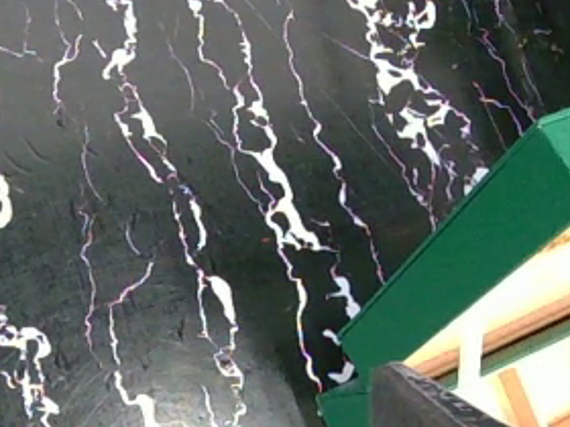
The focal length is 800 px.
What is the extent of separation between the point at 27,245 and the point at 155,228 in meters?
0.067

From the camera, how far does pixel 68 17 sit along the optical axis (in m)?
0.424

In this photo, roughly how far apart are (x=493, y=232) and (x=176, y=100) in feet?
0.734

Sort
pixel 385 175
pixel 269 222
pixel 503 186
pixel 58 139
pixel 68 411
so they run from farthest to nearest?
pixel 385 175 > pixel 269 222 > pixel 58 139 > pixel 68 411 > pixel 503 186

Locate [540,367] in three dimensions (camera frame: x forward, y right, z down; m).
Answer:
(0.390, 0.120, 0.074)

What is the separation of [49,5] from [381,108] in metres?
0.199

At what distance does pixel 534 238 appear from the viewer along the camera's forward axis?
25.0 centimetres

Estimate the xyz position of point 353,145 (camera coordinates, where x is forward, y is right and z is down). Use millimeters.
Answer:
(471, 38, -38)

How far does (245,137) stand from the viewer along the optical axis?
445 mm

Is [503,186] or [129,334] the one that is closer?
[503,186]

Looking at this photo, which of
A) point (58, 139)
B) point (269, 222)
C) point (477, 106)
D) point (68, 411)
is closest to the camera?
point (68, 411)

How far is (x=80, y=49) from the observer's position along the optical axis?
422 mm

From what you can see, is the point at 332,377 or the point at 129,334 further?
the point at 332,377

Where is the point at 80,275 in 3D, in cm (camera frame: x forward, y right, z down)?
(38.9, -10.3, 3.1)

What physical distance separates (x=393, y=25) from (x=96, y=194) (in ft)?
0.712

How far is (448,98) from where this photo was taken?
0.506 m

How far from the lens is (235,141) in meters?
0.442

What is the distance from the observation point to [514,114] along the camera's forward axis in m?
0.521

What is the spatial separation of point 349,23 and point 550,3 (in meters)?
0.129

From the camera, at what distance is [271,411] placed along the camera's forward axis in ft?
1.337

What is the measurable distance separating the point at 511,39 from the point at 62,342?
0.345 m

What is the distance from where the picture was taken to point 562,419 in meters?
0.381
